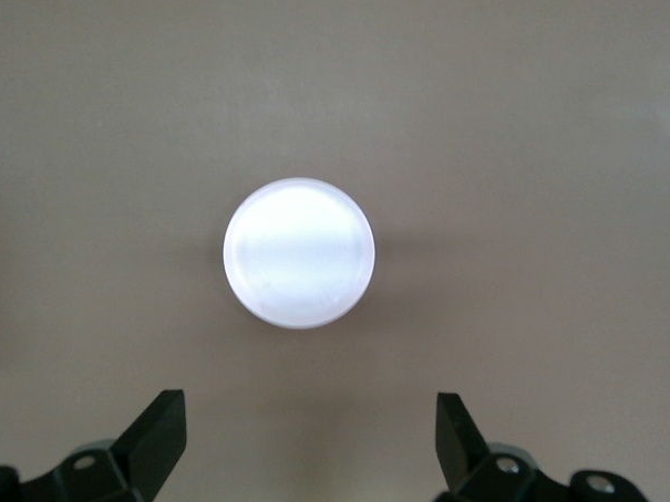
Tell me: the spot at pixel (x=375, y=474) or the spot at pixel (x=75, y=125), which is nearer the camera? Answer in a sentence. -> Comparing how far the spot at pixel (x=375, y=474) and the spot at pixel (x=75, y=125) are from the camera, the nearer is the spot at pixel (x=75, y=125).
The spot at pixel (x=336, y=452) from the spot at pixel (x=638, y=187), distance, in cm? Answer in a sentence. -> The direct distance between the spot at pixel (x=336, y=452) and the spot at pixel (x=638, y=187) works out to 54.7 cm.
Estimate the camera's range to the spot at pixel (x=638, y=187). Give it in cm. Answer in a sentence. -> The distance between the lens and the spot at pixel (x=638, y=187) is 56.1 cm.
So how far away from us is the spot at pixel (x=226, y=125) in this picture, in cm? Answer in a sentence. -> Along the camera's viewing axis, the spot at pixel (x=226, y=125) is 51.0 cm out.
Quick one: depth of the spot at pixel (x=336, y=452), in cm? Answer in a sentence. -> The spot at pixel (x=336, y=452) has a depth from the camera of 59.5 cm.
how far between the spot at pixel (x=239, y=126) and the spot at pixel (x=75, y=125)
Give it in cm. Answer in a sentence. -> Taking depth into account, the spot at pixel (x=239, y=126) and the spot at pixel (x=75, y=125) are 18.8 cm apart.
How far back from the lens is the spot at pixel (x=239, y=126), in cm? Answer in a sentence. -> The estimated depth of the spot at pixel (x=239, y=126) from the camera is 51.1 cm.
the depth at the spot at pixel (x=418, y=328), in cm? Answer in a sentence. -> In this image, the depth of the spot at pixel (x=418, y=328) is roughly 57.3 cm.
